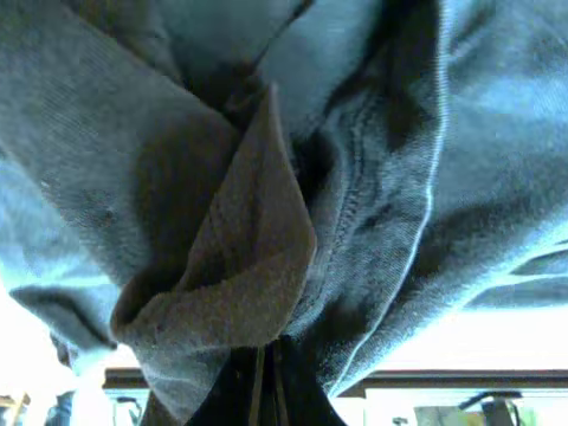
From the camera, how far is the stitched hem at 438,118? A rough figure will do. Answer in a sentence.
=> I'd estimate 0.13 m.
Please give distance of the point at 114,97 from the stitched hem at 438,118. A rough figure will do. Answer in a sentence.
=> My estimate is 0.11 m.
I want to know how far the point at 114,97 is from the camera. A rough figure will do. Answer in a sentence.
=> The depth is 0.12 m.
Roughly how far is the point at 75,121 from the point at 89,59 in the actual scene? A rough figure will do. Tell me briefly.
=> Somewhere around 0.02 m.
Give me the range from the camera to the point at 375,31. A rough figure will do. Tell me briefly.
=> 0.12 m from the camera.
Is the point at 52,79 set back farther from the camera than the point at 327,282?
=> No
